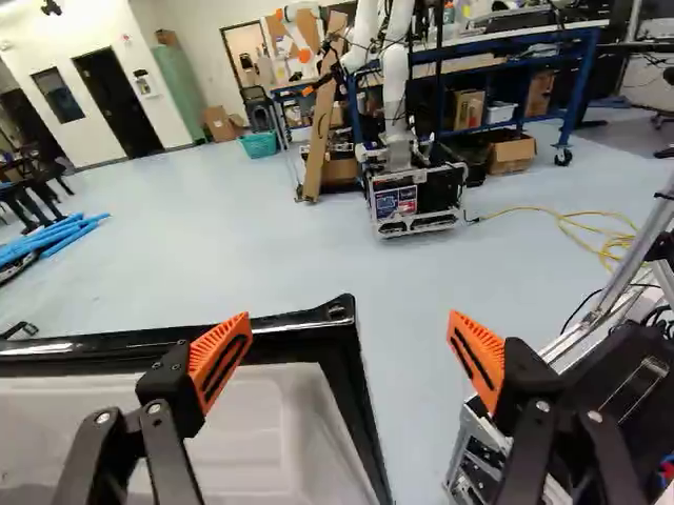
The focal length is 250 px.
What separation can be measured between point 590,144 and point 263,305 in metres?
3.403

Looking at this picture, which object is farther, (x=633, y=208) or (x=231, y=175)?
(x=231, y=175)

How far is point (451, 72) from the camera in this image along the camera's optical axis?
175.4 cm

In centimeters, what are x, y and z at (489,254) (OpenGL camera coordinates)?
(80.6, 4.7, -142.9)

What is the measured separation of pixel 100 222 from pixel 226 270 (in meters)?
2.319

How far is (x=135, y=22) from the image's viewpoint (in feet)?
14.676

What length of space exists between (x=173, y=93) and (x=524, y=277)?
7053 millimetres

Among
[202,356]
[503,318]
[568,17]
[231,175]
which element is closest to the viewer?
[202,356]

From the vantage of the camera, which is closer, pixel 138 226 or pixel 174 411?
pixel 174 411

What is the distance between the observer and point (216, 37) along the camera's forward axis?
16.866 ft

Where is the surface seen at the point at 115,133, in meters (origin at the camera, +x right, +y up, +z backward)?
(-5.228, 2.911, -5.520)

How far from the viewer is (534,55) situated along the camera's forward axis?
5.953 feet

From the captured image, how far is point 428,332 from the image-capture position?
1083mm

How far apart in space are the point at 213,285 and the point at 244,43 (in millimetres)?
6205

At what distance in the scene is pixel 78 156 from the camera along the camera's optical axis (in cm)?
564.4

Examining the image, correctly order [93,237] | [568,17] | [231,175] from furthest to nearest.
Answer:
[231,175] → [93,237] → [568,17]

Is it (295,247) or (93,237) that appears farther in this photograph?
(93,237)

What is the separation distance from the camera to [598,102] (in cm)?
344.5

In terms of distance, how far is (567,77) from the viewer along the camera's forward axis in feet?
7.427

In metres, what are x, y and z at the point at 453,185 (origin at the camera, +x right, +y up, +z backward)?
(0.614, 0.445, -1.458)

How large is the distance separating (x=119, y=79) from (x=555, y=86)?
743.3cm

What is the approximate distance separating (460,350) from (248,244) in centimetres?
196.0

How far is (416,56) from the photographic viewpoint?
1684 millimetres
